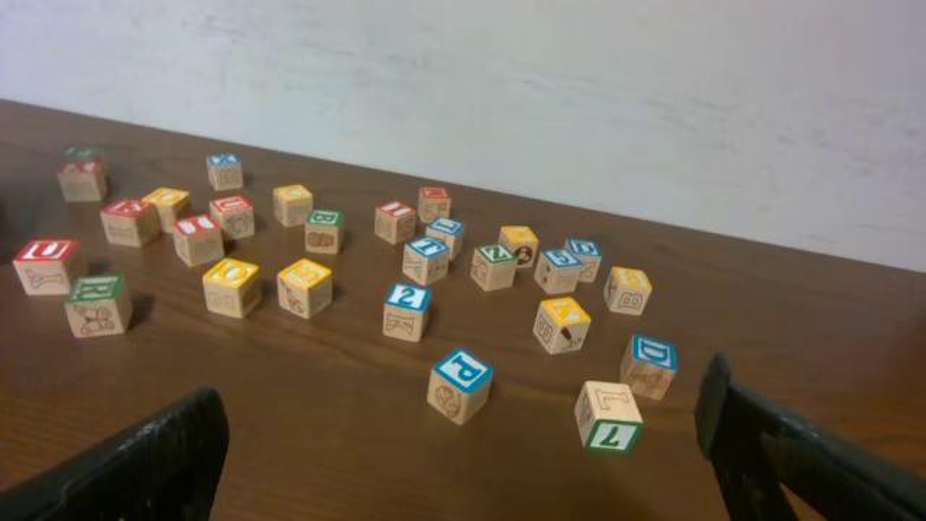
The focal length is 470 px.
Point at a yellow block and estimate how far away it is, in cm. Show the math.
Pixel: (233, 272)
Opposite edges: (211, 268), (250, 277)
Apparent span = sqrt((250 - 211)**2 + (277 - 268)**2) = 40 px
True span ~ 3.1 cm
Depth = focal length * true span / apparent span = 470 * 3.1 / 40 = 36.4 cm
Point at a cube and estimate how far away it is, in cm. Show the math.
Pixel: (565, 320)
Opposite edges: (534, 329), (589, 321)
Apparent span = sqrt((589 - 534)**2 + (329 - 321)**2) = 56 px
True span ~ 4.5 cm
Depth = focal length * true span / apparent span = 470 * 4.5 / 56 = 37.8 cm
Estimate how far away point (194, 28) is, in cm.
57.7
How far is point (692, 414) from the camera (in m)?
0.34
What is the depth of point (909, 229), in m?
0.58
